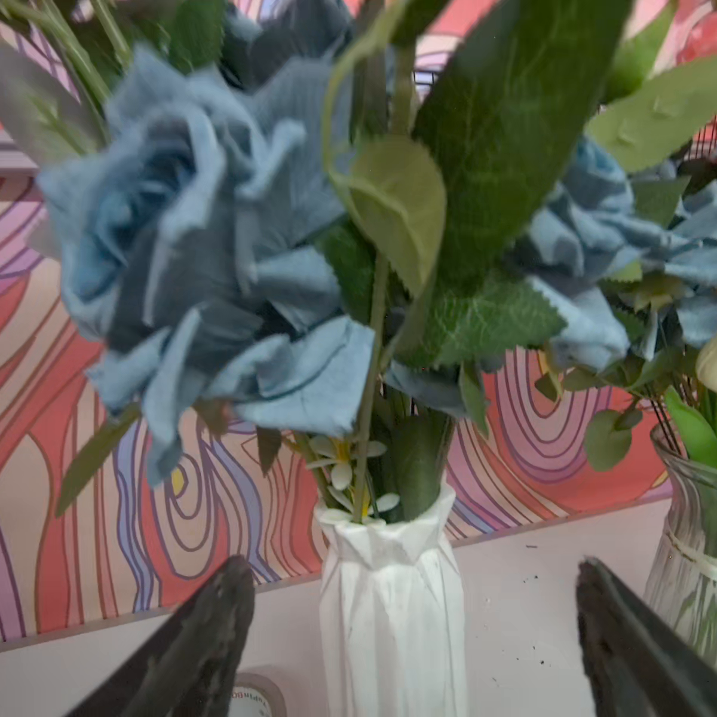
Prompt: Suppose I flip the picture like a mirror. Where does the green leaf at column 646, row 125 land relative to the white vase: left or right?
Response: left

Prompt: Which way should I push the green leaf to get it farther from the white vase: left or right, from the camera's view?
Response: right

